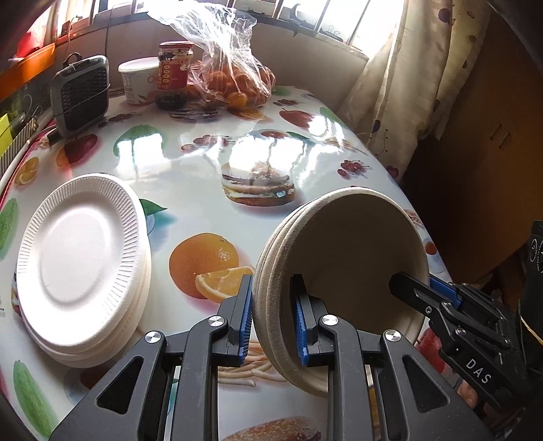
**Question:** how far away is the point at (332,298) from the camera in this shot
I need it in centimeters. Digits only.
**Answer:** 14.6

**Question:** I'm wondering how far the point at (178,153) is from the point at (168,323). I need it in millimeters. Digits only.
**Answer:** 213

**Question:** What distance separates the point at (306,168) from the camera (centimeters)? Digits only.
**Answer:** 30.5

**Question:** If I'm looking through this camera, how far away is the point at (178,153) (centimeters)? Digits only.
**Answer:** 25.1

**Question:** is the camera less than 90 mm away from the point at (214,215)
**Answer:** Nope.

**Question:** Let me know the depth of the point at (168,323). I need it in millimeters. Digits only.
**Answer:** 142

